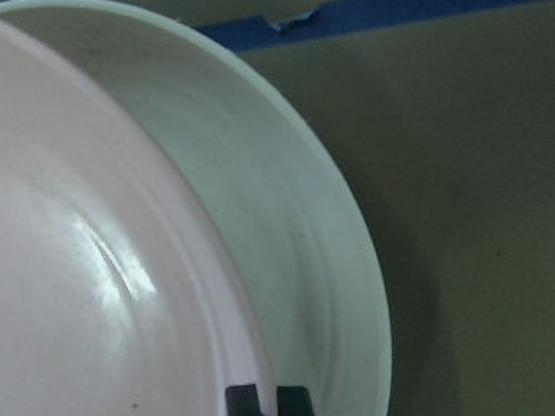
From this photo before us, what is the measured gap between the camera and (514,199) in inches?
7.73

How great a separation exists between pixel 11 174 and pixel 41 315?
0.118ft

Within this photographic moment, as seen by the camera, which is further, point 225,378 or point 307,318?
point 307,318

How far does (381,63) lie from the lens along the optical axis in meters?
0.198

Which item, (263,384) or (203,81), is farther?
(203,81)

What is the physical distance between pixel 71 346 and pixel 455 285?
4.31 inches

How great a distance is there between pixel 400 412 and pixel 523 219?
0.225 feet

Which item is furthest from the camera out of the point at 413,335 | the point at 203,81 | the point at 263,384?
the point at 413,335

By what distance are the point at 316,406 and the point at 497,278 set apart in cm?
6.4

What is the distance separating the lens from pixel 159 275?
0.515 ft

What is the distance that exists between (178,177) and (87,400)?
66 mm

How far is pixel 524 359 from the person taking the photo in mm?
203

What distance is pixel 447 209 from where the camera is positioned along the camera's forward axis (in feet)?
0.658

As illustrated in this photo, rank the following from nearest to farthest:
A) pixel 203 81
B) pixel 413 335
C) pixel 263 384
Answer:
pixel 263 384 → pixel 203 81 → pixel 413 335

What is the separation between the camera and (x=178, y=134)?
20.2 cm

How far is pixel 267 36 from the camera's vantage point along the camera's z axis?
204 millimetres

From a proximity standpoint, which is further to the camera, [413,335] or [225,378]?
[413,335]

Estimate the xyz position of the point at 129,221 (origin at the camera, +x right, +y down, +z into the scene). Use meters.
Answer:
(-0.034, 0.003, 0.156)

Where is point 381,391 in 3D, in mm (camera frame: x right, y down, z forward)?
(27, 49, 186)

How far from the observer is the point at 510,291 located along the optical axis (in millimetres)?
201

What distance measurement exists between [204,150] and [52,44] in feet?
0.183

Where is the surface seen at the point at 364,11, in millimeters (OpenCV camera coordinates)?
(25, -56, 196)

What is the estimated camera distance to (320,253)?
7.68 inches
